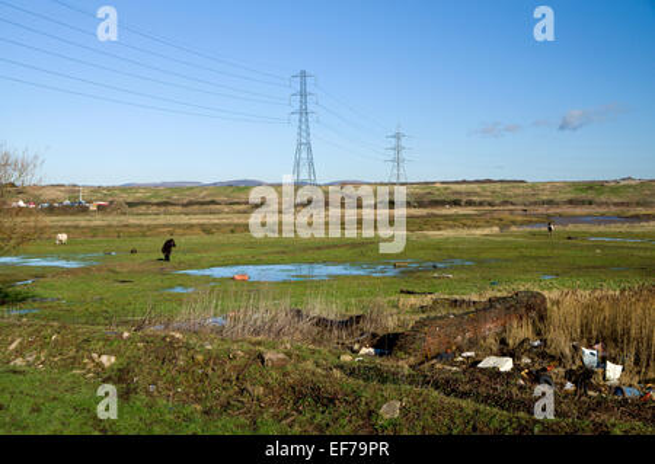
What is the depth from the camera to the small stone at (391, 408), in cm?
828.1
